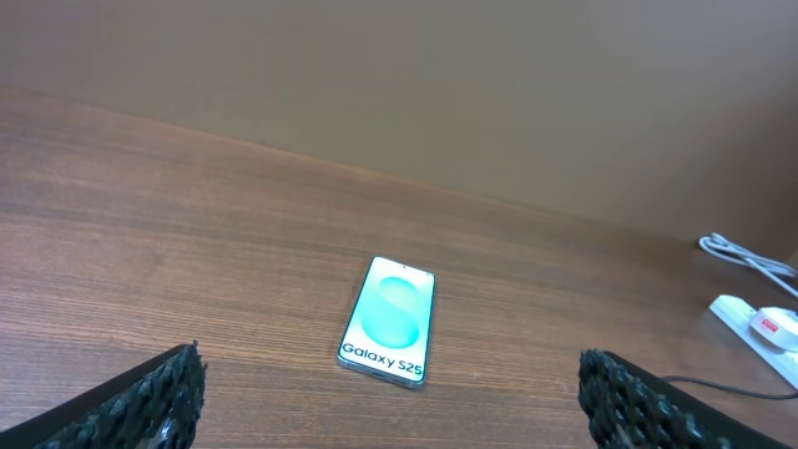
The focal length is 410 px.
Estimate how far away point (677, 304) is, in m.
0.554
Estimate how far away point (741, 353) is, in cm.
49.5
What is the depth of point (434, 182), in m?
0.649
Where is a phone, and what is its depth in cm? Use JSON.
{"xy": [383, 348], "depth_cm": 31.9}
